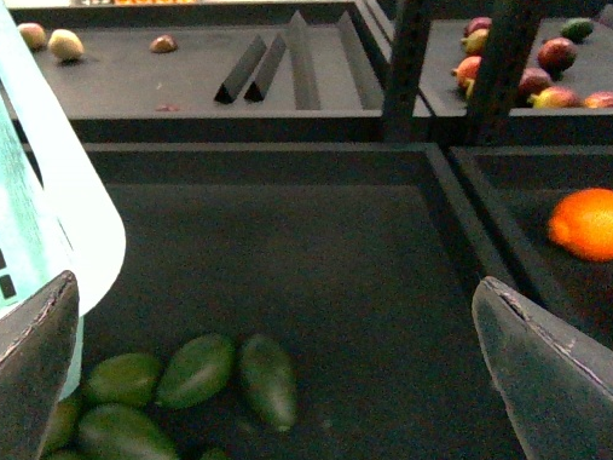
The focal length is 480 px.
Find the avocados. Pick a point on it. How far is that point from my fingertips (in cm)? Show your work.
Where the fingertips would meet: pixel (274, 292), depth ≈ 10.0 cm
Avocados: pixel (200, 371), depth ≈ 47.6 cm
Ahead = object depth - fingertip depth = 47.6 - 10.0 = 37.6 cm
Right of the fingertips ≈ -4.4 cm
Down from the fingertips ≈ 16.3 cm
Straight-line distance = √(ahead² + right² + down²) = √(37.6² + (-4.4)² + 16.3²) = 41.2 cm
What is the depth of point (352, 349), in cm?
54.6
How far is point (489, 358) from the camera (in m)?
0.094
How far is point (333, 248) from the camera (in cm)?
68.5
